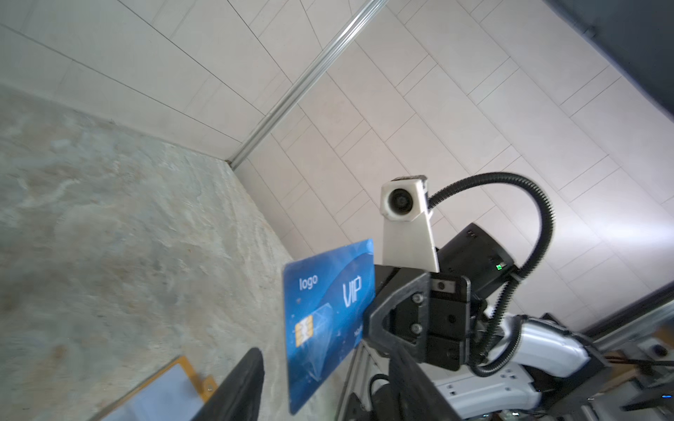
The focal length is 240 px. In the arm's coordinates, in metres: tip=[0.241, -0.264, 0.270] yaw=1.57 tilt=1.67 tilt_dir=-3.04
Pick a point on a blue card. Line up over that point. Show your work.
Blue card: at (328, 320)
Where the gripper would land: (307, 372)
Offset right in the image ≈ 0.000 m
Offset up in the image ≈ 0.019 m
Image right, in the arm's axes = (cos(yaw), sin(yaw)) = (cos(1.57), sin(1.57)) = (0.001, 1.000)
Image up, in the arm's axes = (-sin(yaw), cos(yaw)) = (-1.000, 0.001)
Move = offset right * image right + offset up * image up = 0.000 * (0.001, 1.000) + 0.019 * (-1.000, 0.001) = (-0.019, 0.000) m
Target = tip + move = (0.241, -0.264) + (-0.019, 0.000) = (0.222, -0.264) m
Length of the move = sqrt((-0.019)^2 + 0.000^2) = 0.019 m
Lined up already (within 0.02 m)? 0.019 < 0.02, so yes
